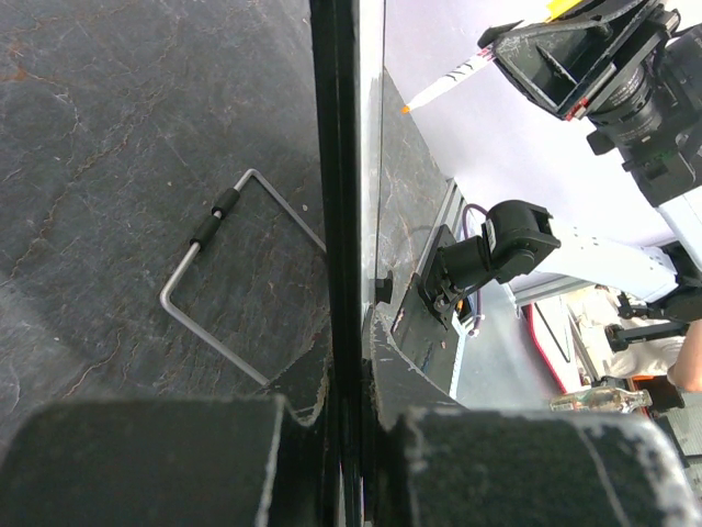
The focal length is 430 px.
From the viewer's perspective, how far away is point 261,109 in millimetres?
380

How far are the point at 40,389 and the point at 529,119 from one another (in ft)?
2.556

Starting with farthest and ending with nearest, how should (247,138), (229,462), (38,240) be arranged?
(247,138), (38,240), (229,462)

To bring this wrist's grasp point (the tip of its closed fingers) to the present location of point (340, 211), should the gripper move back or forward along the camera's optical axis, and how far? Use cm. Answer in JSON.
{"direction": "back", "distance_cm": 8.0}

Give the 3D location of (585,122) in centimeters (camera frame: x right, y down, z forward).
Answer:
(38.6, -24.1, 72.5)

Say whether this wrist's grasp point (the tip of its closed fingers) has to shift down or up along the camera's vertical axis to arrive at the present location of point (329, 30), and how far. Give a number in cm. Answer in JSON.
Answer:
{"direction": "up", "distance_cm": 4.9}

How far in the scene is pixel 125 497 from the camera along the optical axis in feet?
0.096

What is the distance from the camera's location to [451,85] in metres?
0.312

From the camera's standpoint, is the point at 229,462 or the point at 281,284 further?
the point at 281,284

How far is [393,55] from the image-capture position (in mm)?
754

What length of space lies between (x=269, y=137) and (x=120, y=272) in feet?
0.649

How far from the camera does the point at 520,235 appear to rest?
49.5 cm

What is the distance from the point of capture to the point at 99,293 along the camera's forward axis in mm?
208

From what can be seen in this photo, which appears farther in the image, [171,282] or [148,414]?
[171,282]

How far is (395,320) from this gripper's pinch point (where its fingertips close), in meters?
0.308

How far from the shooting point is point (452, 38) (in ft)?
2.351

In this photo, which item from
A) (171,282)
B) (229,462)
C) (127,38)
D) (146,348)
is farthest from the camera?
(127,38)

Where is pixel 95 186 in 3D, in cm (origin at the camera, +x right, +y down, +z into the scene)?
(-13.9, -4.2, 22.6)

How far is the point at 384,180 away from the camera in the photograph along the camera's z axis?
1.831 ft

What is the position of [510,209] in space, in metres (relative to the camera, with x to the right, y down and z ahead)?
(0.187, -0.068, 0.525)

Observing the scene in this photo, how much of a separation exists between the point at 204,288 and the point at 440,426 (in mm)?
251

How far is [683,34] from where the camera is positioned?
36.2cm

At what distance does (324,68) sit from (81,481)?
52mm

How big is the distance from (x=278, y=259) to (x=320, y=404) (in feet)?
0.859

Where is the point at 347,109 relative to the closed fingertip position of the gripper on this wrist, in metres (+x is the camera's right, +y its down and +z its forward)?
(0.001, -0.041, -0.090)

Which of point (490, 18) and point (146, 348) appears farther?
point (490, 18)

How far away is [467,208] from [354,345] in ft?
2.550
